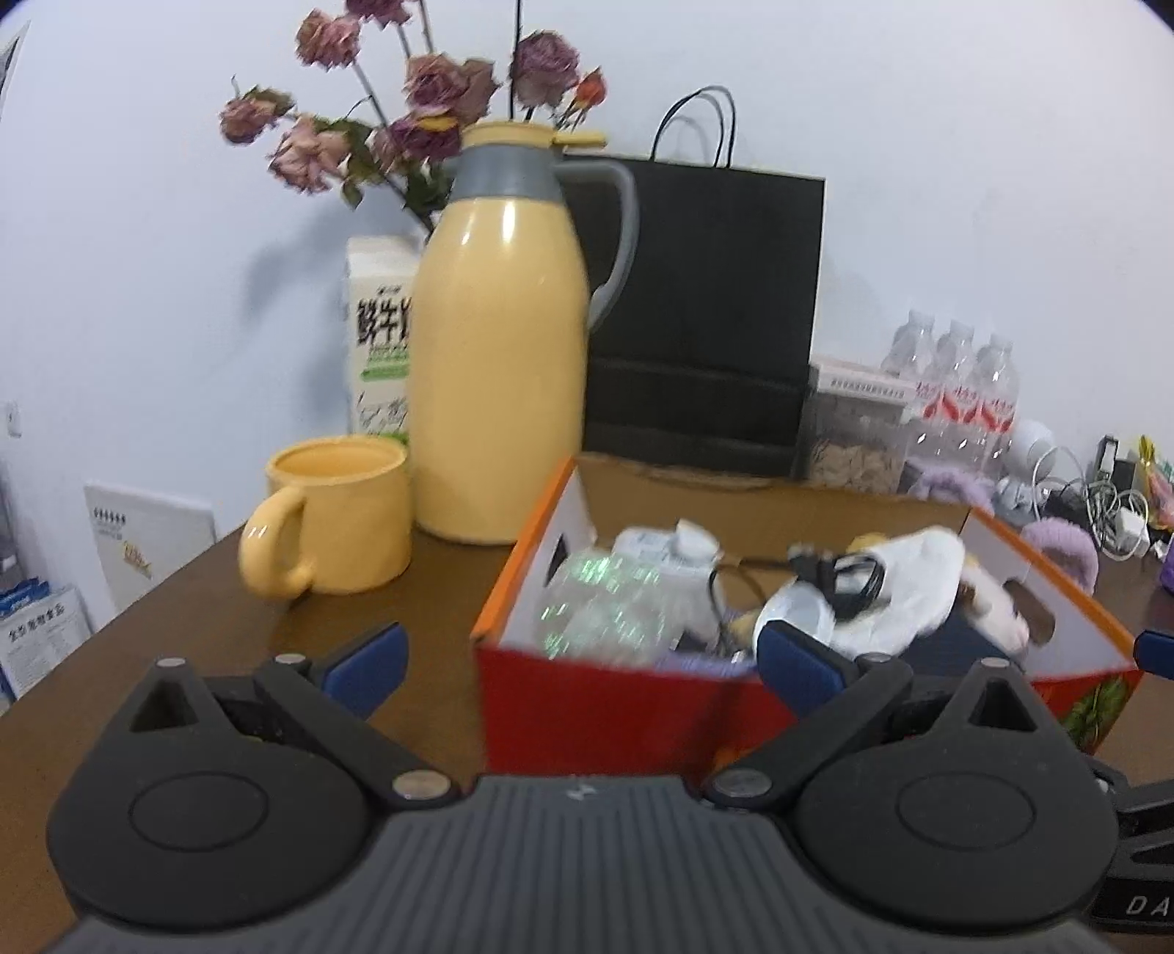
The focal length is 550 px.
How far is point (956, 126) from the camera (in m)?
0.445
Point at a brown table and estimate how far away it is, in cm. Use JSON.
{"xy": [219, 587], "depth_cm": 29.9}
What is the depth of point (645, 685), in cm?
16.9
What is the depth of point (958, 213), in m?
0.486
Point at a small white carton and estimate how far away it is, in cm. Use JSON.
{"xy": [660, 547], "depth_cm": 31.5}
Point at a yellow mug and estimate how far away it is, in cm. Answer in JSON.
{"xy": [340, 517], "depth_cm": 29.9}
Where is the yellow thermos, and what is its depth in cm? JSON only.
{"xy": [503, 352], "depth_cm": 35.7}
